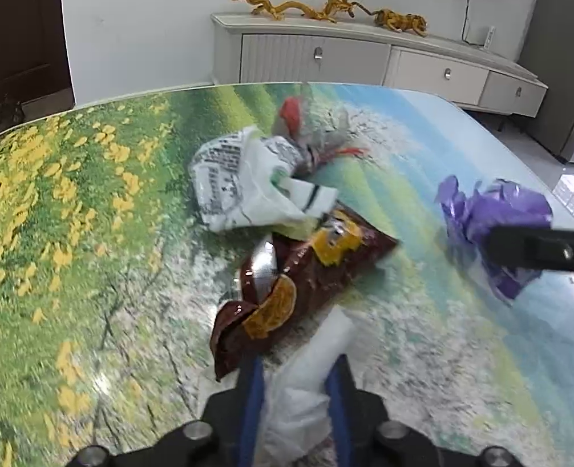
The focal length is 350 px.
Query: Out of pixel 133,105 and pixel 300,376, which is closer in?
Result: Pixel 300,376
Query: Out of pixel 77,435 and pixel 161,68, which is closer in?
Result: Pixel 77,435
Query: Out of pixel 279,121 and pixel 72,382, which is closer in?
Result: Pixel 72,382
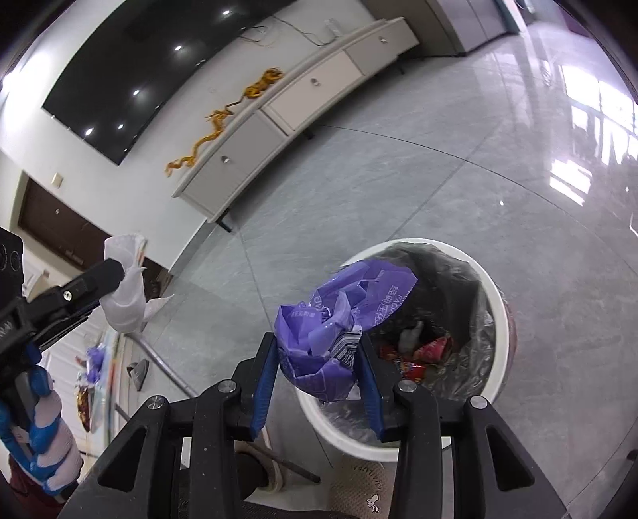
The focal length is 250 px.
Query: Out of pixel 366,298 and pixel 171,342, which is closer in?
Result: Pixel 366,298
Query: Out of pixel 462,371 and pixel 204,309, which is closer in?
Result: Pixel 462,371
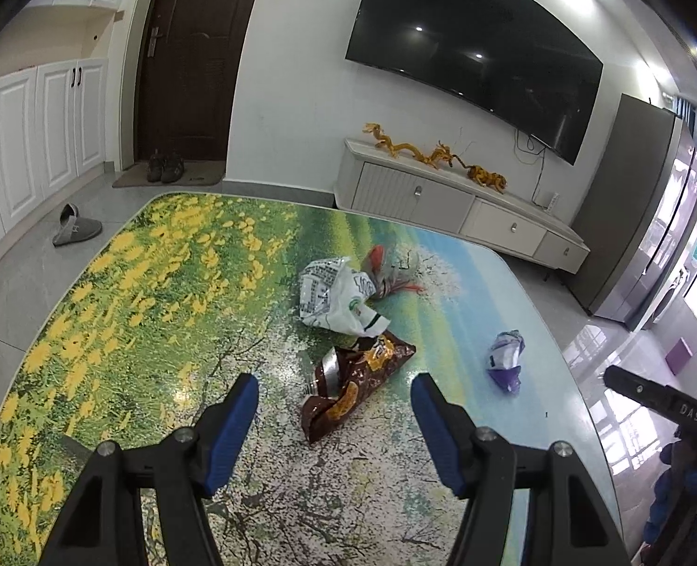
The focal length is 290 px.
Query: Out of pixel 515,226 and pixel 277,258, which is closer in?
Result: Pixel 277,258
Query: Out of pixel 506,359 and pixel 518,155, which is closer in?
Result: Pixel 506,359
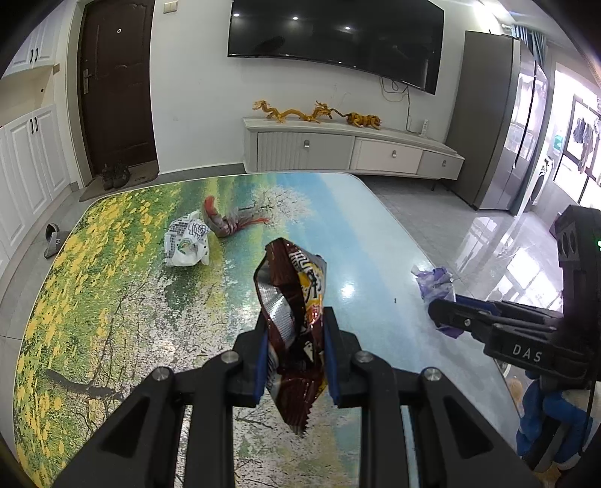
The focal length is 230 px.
Query: Out of pixel 183,148 and pixel 193,100, which is closer in?
Result: Pixel 193,100
Query: Out of pixel 227,181 and pixel 182,319, which is closer in?
Result: Pixel 182,319
